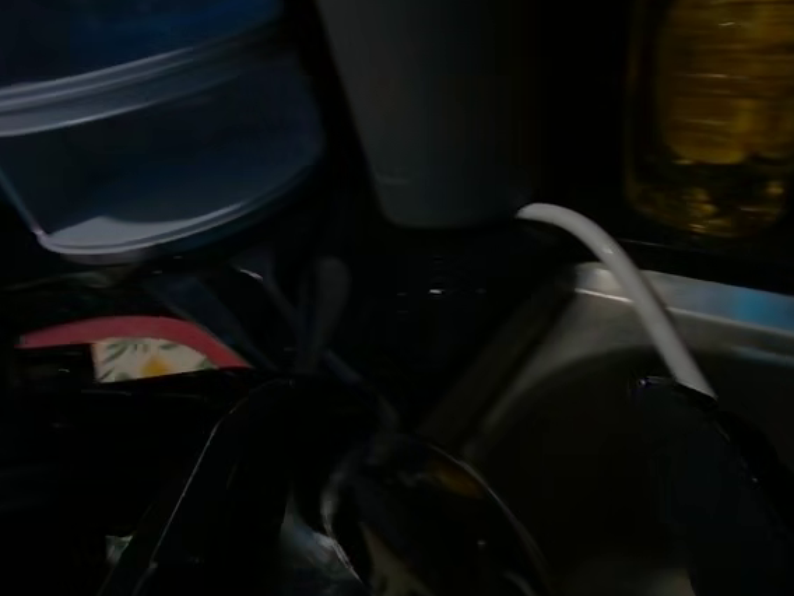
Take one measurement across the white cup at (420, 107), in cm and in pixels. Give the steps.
Actual size ≈ 10.5 cm
Edge pixels: (350, 108), (528, 106)
Size in pixels = sqrt((528 - 350)^2 + (108 - 106)^2) = 178 px
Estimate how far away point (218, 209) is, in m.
0.40
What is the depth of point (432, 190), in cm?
33.2
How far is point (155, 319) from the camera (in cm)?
27.8
